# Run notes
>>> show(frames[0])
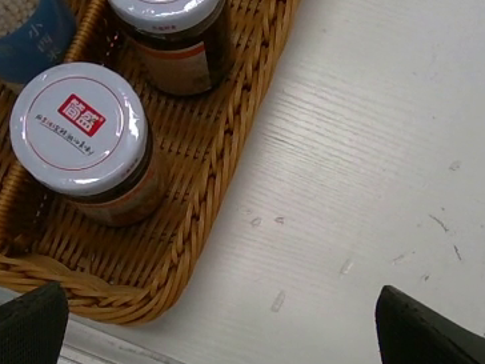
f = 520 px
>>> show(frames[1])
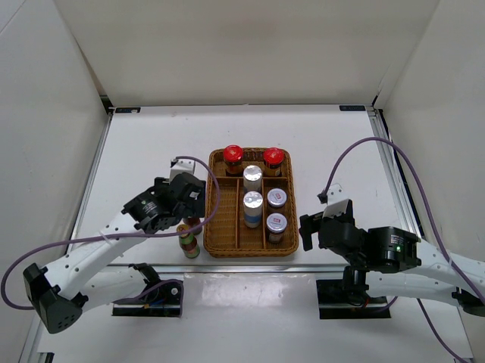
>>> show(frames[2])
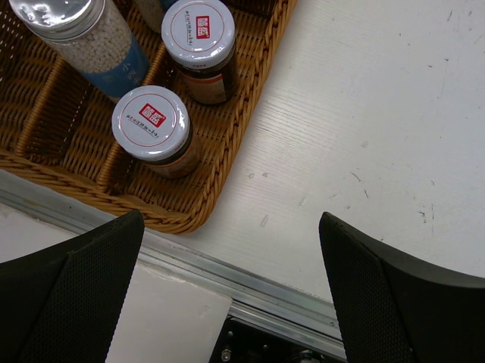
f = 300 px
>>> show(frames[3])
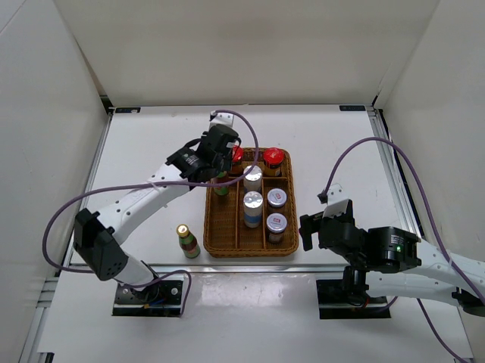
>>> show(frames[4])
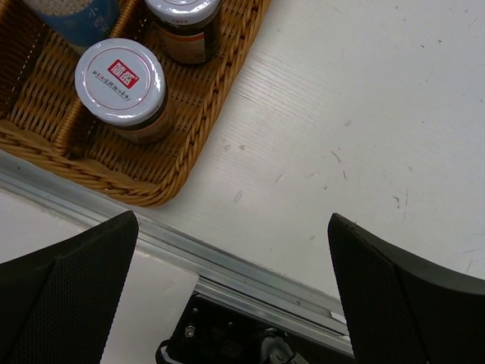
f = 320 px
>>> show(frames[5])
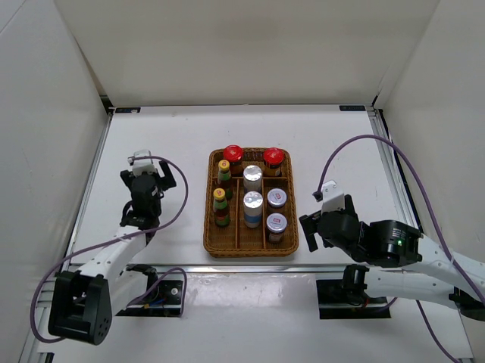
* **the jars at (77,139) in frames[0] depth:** 9 inches
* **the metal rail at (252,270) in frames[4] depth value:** 13 inches
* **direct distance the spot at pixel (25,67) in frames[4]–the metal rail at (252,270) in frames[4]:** 12 inches
